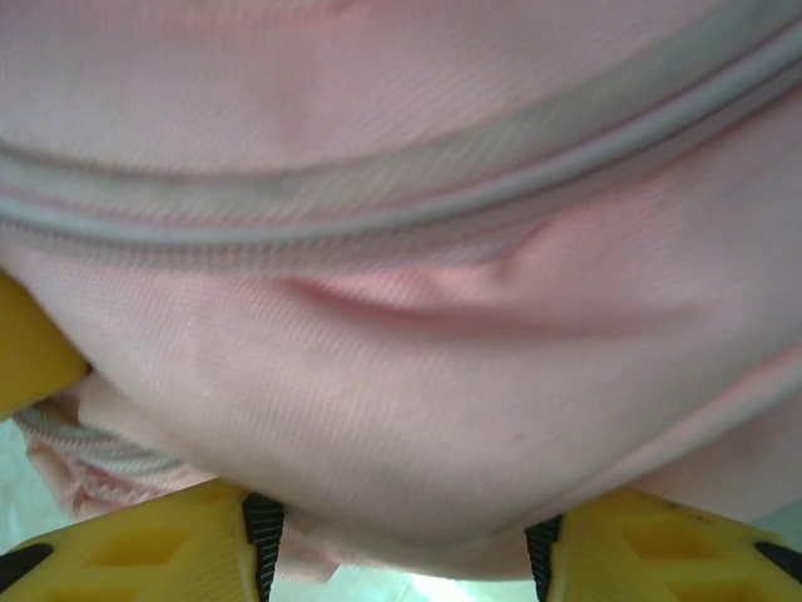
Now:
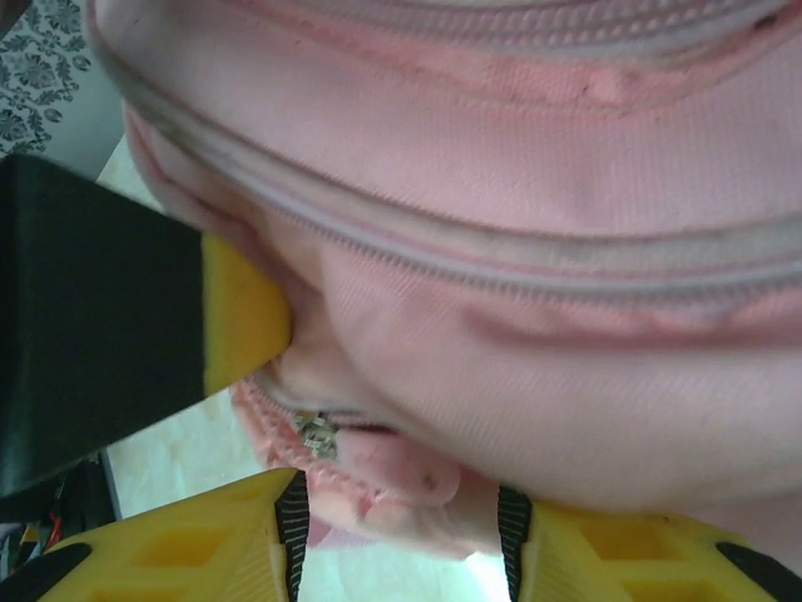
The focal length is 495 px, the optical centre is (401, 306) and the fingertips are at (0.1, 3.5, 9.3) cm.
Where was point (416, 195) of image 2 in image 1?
[86, 145]
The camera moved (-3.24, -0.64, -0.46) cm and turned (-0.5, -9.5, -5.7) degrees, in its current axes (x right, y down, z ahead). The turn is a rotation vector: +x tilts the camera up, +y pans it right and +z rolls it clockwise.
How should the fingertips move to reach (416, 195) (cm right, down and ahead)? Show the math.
In image 1: (86, 145)
Lens distortion: small
With the camera's turn undone = (86, 145) rotated by (0.5, 9.5, 5.7) degrees = (206, 129)
Parallax in x = 206 - 416 = -210 px
Pixels from centre = 206 - 401 = -195 px
Depth = (focal length * move right - pixels from centre * move ahead) / parallax = (495 * (-3.24) - (-195) * (-0.46)) / (-210) = (-1603.8 - 89.7) / (-210) = -1693.5 / (-210) = 8.1 cm
Right of the camera = (x - centre x) * depth / focal length = (416 - 401) * 8.1 / 495 = 0.2 cm
Down from the camera = (y - centre y) * depth / focal length = (195 - 306) * 8.1 / 495 = -1.8 cm
Offset = (right, down, depth) - fingertips = (0.2, -1.8, 8.1) - (0.1, 3.5, 9.3) = (0.1, -5.3, -1.2) cm
Between the fingers? no
